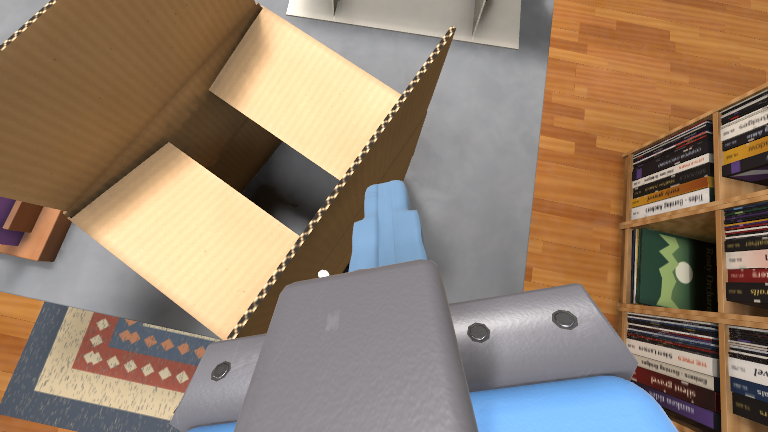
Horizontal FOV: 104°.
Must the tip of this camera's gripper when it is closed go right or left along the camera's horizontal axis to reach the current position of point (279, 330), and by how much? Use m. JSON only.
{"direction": "left", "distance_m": 0.021}

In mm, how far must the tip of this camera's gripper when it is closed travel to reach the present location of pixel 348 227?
109

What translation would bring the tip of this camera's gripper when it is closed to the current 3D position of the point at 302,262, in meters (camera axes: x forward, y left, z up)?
(0.021, 0.052, -0.034)

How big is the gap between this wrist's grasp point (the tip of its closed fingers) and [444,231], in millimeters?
323

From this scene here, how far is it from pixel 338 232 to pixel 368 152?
0.271 ft

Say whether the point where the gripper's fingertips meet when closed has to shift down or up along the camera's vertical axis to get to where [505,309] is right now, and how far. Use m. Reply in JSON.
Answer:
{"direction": "down", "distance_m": 0.027}

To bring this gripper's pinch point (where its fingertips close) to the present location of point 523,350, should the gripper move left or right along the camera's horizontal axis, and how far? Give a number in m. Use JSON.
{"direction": "right", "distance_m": 0.025}

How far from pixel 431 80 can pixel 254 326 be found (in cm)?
19.3

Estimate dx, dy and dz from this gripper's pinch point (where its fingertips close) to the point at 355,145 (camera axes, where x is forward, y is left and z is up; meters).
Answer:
(0.134, 0.031, 0.063)

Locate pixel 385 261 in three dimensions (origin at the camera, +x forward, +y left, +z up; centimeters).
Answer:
(10.4, -0.1, -1.6)

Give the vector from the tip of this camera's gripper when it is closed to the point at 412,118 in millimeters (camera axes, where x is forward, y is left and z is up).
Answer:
(72, -19, 69)

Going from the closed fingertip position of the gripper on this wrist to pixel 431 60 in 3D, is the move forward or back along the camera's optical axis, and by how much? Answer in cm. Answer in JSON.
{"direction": "forward", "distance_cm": 2.1}

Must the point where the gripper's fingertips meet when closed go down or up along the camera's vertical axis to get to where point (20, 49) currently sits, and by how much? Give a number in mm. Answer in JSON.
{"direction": "up", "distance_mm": 92}

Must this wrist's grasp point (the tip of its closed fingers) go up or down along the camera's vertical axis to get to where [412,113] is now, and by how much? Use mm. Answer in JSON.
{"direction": "up", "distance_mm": 69}

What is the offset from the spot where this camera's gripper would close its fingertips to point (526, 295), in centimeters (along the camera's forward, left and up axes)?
(-8.9, -3.0, -2.4)

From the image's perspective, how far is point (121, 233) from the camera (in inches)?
10.08

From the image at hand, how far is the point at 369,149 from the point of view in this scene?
0.546 feet

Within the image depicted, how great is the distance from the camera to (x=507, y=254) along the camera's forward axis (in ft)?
1.519

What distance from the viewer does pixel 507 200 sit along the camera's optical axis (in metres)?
0.481

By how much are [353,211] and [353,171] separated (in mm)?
75
